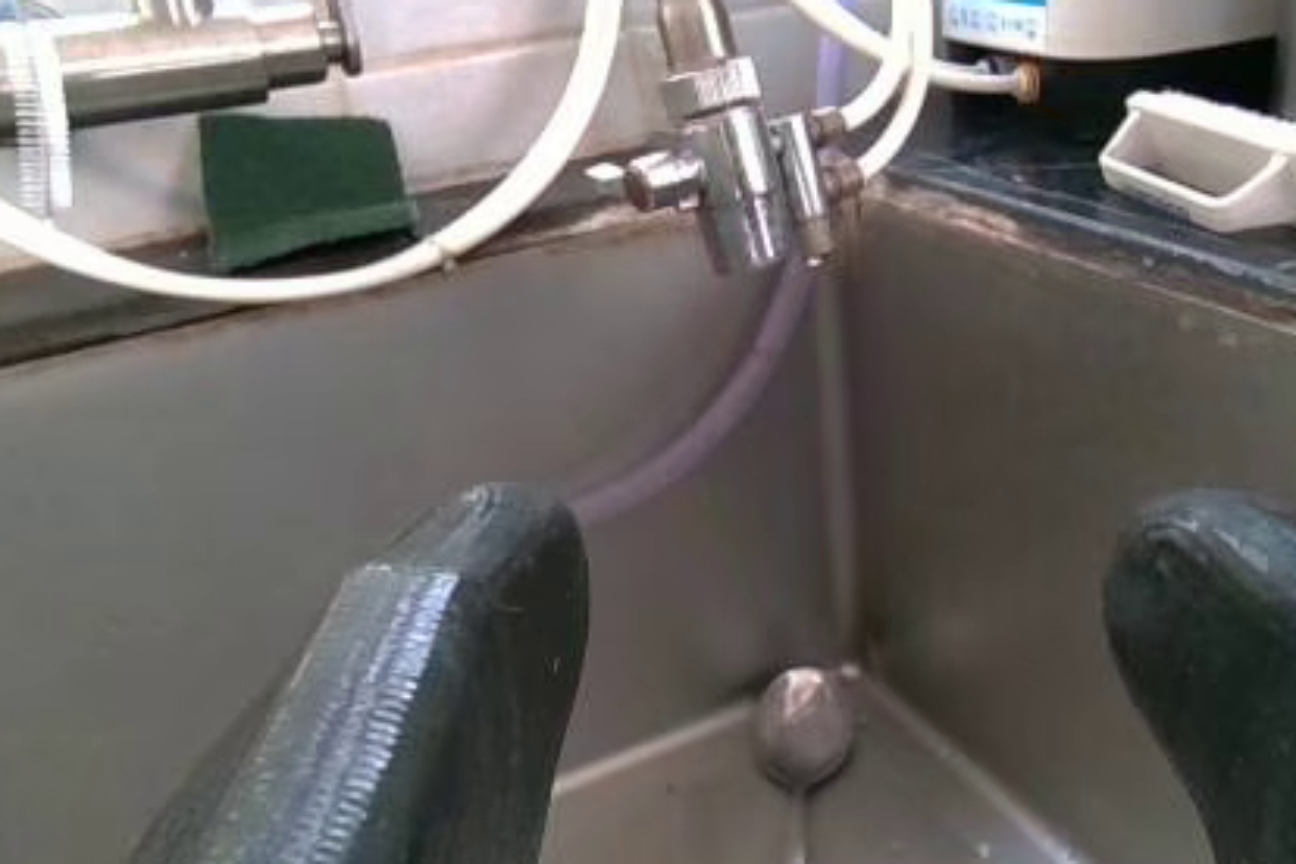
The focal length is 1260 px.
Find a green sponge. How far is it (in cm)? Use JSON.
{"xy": [289, 183], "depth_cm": 40.5}
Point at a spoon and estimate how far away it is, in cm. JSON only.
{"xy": [806, 730], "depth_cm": 48.7}
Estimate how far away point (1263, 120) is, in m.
0.344
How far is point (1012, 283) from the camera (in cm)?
37.6
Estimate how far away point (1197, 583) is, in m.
0.090
